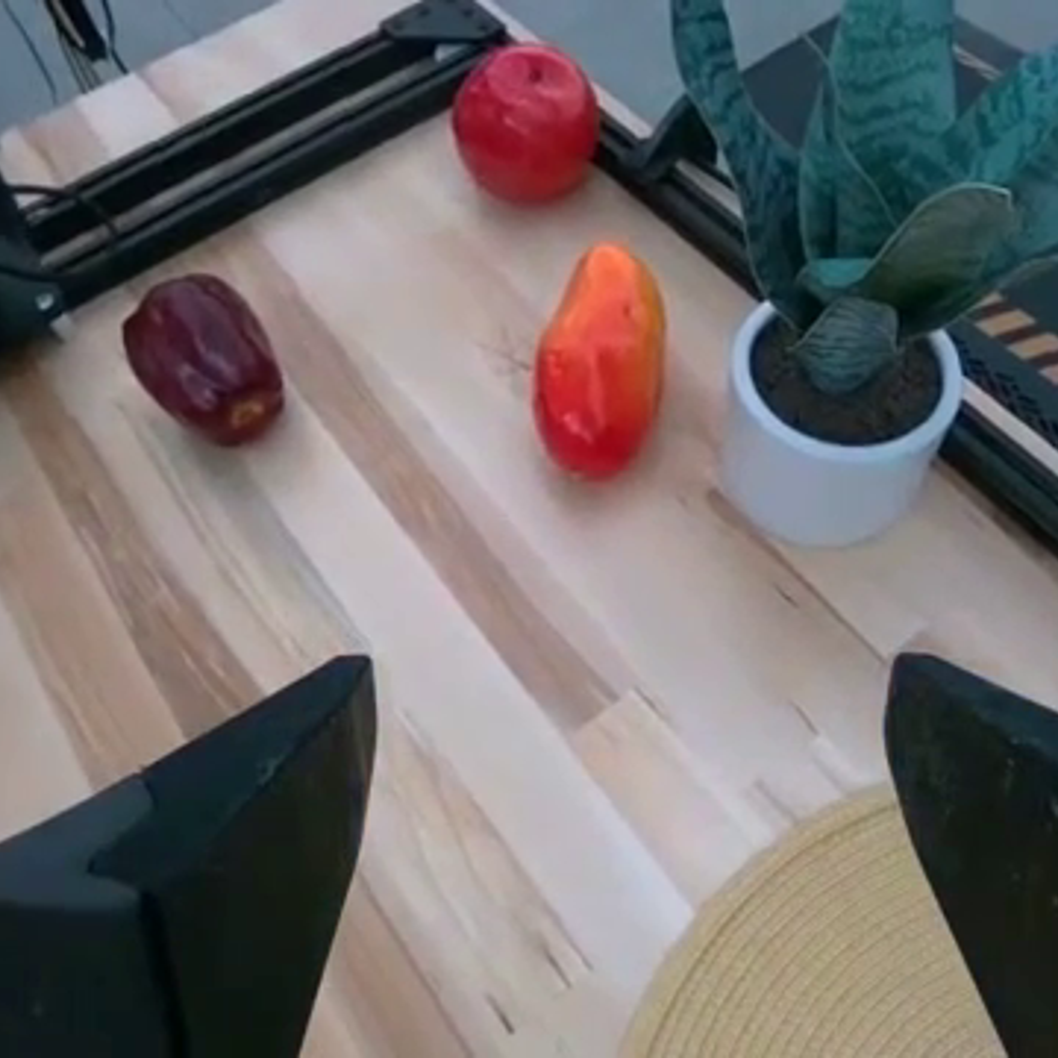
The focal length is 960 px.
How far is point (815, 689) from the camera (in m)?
0.411
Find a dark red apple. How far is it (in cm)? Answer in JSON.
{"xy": [198, 351], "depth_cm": 45.6}
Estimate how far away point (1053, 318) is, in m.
1.550
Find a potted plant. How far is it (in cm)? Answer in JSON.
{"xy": [956, 236], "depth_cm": 25.5}
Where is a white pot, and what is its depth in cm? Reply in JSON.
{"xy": [824, 495], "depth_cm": 40.3}
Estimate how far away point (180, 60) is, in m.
0.660
